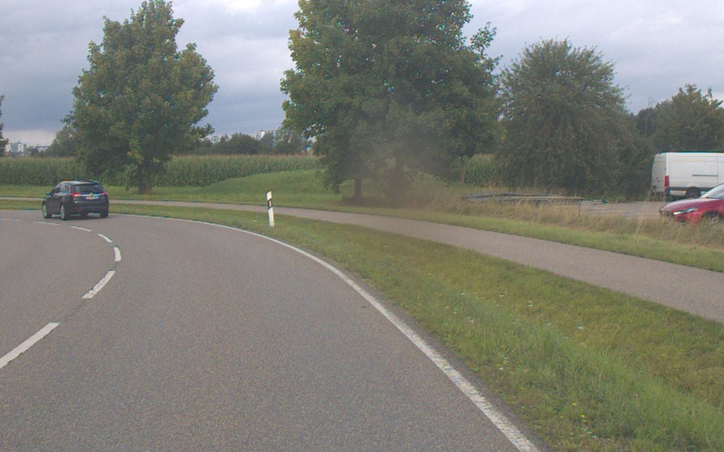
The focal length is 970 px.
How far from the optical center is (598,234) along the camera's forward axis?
2276cm

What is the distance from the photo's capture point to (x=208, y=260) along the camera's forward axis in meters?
17.4

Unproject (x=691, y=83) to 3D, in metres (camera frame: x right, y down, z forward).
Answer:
(20.21, -8.40, 60.83)

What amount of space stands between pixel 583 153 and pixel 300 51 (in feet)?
58.4

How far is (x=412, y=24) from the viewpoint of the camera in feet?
127

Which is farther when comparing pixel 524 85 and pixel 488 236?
pixel 524 85

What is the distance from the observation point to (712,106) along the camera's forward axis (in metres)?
59.8

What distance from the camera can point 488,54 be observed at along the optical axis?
41503 mm

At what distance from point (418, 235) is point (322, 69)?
21.0 meters

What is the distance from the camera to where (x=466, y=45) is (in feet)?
144

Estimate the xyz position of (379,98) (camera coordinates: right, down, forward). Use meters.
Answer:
(0.75, -5.39, 42.74)

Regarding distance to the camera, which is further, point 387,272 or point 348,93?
point 348,93

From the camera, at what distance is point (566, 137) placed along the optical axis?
50.5 meters

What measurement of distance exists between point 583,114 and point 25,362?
46.4 meters

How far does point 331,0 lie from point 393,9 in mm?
4254

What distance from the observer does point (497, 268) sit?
17.3m

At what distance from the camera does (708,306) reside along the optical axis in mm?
12687

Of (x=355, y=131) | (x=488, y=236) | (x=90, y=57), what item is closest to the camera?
(x=488, y=236)

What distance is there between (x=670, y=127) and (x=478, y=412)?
189 feet

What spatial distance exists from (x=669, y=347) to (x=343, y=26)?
119 ft

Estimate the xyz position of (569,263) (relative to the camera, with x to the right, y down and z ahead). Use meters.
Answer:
(3.77, 0.64, 18.06)

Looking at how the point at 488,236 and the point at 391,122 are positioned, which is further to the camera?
the point at 391,122

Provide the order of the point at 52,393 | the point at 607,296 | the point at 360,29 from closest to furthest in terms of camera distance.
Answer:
1. the point at 52,393
2. the point at 607,296
3. the point at 360,29
